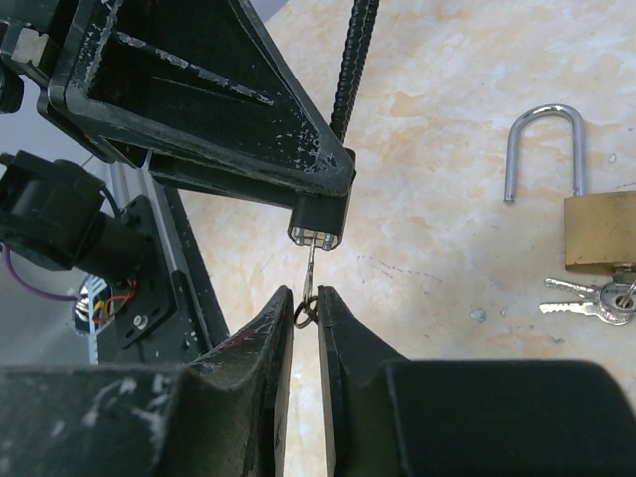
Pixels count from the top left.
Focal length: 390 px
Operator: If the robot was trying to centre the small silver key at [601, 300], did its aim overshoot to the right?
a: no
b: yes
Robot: a
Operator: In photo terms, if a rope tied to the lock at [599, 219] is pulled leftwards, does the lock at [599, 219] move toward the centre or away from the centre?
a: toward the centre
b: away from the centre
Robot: a
